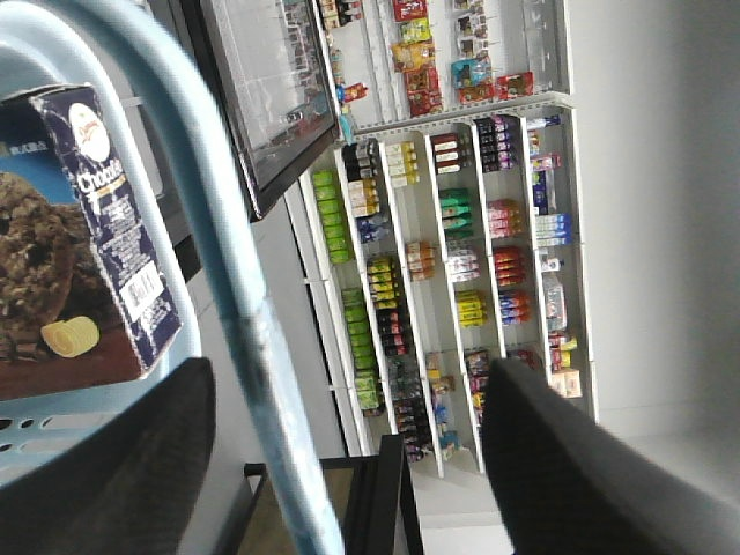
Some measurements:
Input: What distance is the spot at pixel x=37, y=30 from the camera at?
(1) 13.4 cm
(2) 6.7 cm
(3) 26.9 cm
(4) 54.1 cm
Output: (3)
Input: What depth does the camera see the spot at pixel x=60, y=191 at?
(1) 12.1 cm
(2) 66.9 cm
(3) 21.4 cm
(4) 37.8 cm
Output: (3)
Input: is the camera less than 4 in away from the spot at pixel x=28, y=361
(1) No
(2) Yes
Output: (1)
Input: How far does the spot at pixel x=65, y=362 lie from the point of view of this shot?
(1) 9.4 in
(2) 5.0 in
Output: (1)
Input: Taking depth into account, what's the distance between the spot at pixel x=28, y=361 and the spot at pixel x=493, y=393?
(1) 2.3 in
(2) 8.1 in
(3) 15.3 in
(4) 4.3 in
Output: (2)
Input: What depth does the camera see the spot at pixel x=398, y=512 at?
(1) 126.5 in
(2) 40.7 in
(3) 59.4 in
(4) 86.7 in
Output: (4)
